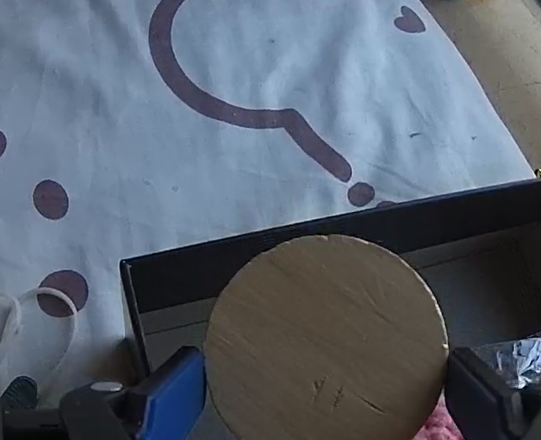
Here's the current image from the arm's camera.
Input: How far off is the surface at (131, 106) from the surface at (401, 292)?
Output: Straight line: 17.4 cm.
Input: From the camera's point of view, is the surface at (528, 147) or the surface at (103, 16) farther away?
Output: My answer is the surface at (528, 147).
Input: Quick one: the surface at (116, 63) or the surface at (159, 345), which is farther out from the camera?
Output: That's the surface at (116, 63).
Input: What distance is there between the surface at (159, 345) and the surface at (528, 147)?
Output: Approximately 30.8 cm.
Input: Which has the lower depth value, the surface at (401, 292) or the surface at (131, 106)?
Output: Looks like the surface at (401, 292).
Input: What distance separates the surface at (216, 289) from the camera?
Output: Estimated at 20.2 cm.
